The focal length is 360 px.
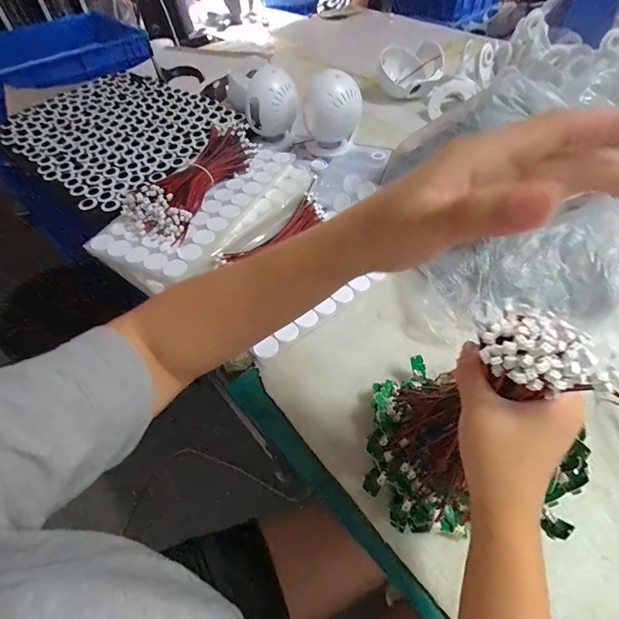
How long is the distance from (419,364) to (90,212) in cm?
54.5

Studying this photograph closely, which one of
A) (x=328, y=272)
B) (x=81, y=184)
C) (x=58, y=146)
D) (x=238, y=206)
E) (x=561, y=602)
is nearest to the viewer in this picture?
(x=328, y=272)

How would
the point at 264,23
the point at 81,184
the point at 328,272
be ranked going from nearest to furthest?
the point at 328,272
the point at 81,184
the point at 264,23

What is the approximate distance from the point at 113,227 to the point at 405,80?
0.717 m

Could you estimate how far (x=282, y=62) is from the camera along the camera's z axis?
41.58 inches

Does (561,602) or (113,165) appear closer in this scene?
(561,602)

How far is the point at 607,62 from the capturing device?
644mm

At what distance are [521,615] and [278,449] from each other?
12.23 inches

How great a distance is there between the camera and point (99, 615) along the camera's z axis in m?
0.211

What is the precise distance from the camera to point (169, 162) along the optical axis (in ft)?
2.102

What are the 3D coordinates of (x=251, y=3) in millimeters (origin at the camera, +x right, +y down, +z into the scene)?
(-198, -1050, 1241)

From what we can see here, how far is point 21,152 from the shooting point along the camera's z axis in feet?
2.154

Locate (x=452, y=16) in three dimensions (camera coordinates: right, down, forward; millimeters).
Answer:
(678, -1394, 1721)

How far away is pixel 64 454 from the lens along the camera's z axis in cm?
21.7

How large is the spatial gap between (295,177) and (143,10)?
0.934 meters

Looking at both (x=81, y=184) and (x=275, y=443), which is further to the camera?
(x=81, y=184)

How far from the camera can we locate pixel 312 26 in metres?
1.065

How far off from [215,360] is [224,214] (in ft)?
0.947

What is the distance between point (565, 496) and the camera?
319 millimetres

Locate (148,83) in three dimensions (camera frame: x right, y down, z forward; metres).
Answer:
(-0.362, -0.508, 0.814)

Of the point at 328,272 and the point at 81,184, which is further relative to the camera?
the point at 81,184

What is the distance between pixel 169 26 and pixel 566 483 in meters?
1.635

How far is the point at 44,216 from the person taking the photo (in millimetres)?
550
